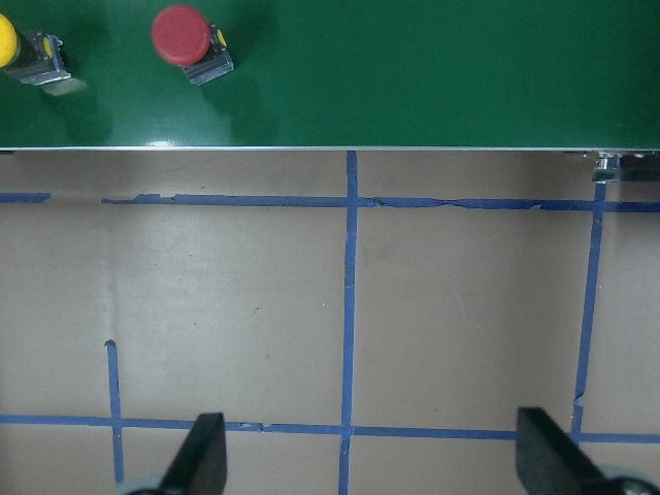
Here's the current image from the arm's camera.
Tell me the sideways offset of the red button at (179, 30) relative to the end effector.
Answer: left: 11.7 centimetres
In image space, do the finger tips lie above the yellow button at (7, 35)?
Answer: no
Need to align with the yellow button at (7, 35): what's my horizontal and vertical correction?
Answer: left: 23.5 centimetres, up: 18.4 centimetres
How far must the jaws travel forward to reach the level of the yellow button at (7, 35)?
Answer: around 18.7 centimetres
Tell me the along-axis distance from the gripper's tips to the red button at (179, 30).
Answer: around 19.0 centimetres
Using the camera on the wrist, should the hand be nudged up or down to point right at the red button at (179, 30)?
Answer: up
